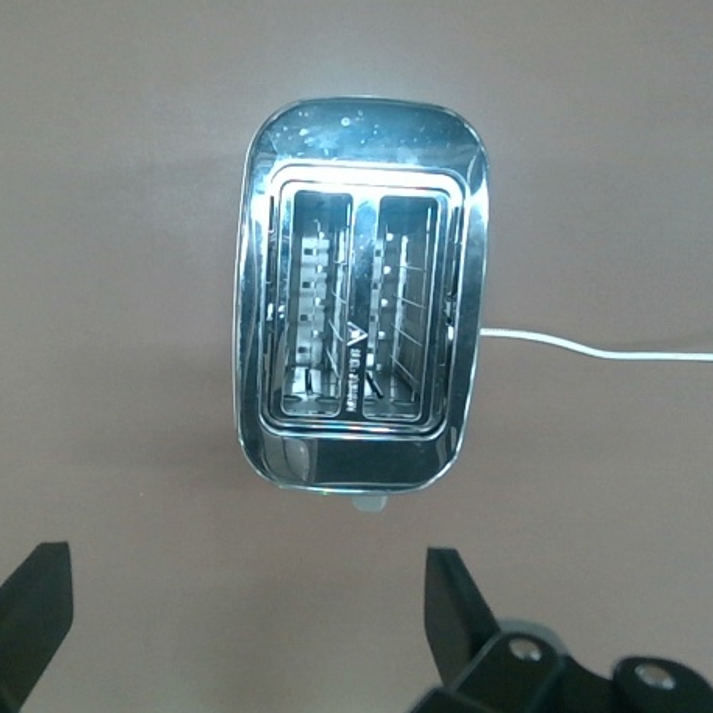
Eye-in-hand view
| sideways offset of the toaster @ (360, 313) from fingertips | Right: 54 mm |
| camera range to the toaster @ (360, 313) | 375 mm |
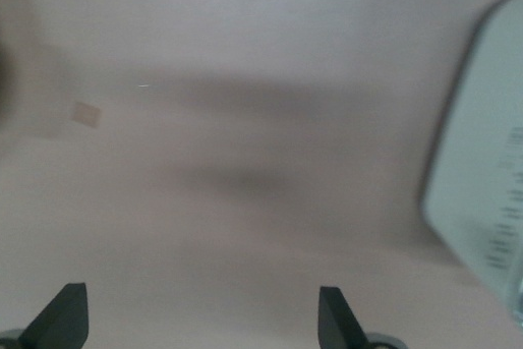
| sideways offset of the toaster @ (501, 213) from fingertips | Right: 207 mm |
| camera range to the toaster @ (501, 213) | 283 mm |
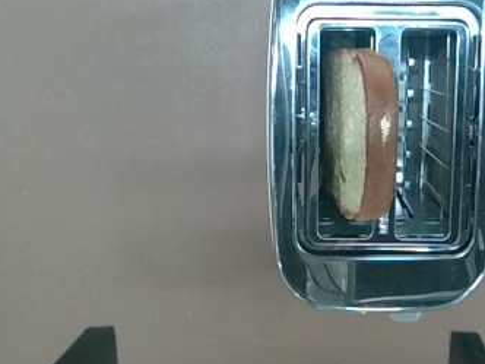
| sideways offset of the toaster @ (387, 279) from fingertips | Right: 54 mm |
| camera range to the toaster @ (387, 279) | 381 mm |
